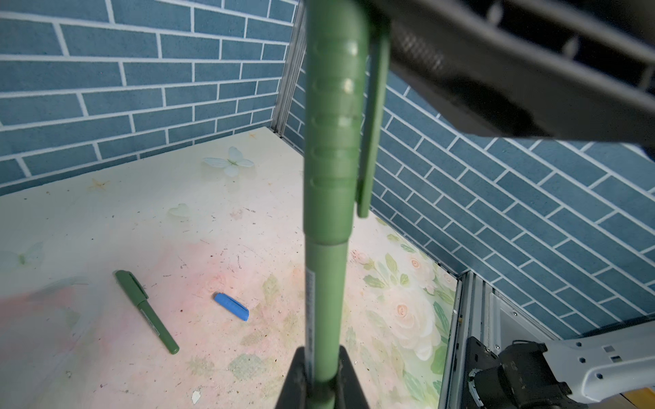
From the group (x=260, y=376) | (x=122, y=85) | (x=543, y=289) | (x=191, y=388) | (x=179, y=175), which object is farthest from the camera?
(x=543, y=289)

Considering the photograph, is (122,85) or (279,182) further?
(279,182)

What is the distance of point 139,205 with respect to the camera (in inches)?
16.03

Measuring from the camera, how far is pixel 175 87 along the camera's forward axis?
44.8 centimetres

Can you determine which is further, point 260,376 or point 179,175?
point 179,175

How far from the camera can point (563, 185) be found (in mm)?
470

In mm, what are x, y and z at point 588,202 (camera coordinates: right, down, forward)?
(541, -40, 461)

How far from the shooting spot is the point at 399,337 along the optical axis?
17.26 inches

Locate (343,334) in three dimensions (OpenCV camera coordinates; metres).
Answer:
(0.044, 0.181, 0.401)

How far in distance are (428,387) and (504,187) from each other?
433mm

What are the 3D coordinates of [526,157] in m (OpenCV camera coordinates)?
(0.436, -0.129, 0.481)

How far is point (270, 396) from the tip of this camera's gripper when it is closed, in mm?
280

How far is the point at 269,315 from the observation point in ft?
1.23

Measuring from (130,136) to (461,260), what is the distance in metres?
0.84

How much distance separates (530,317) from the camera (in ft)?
2.04

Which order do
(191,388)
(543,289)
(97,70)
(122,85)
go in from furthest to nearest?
(543,289), (122,85), (97,70), (191,388)

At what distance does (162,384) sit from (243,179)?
15.19 inches

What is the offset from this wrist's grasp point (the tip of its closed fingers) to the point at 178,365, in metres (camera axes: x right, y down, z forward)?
(-0.179, 0.119, 0.201)

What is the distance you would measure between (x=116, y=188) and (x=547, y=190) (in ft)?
2.78

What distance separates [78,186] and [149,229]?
0.458 feet

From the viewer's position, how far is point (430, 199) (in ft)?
2.05

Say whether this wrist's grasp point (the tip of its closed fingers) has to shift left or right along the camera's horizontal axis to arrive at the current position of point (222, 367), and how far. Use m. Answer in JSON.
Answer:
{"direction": "left", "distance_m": 0.129}

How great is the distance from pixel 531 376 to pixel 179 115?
752mm

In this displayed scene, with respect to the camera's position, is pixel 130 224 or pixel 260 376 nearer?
pixel 260 376

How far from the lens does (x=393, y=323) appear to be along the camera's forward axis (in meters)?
0.45

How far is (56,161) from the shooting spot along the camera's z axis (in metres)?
0.37

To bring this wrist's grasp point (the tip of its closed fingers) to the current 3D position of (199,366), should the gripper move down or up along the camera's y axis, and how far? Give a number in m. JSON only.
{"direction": "down", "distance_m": 0.124}
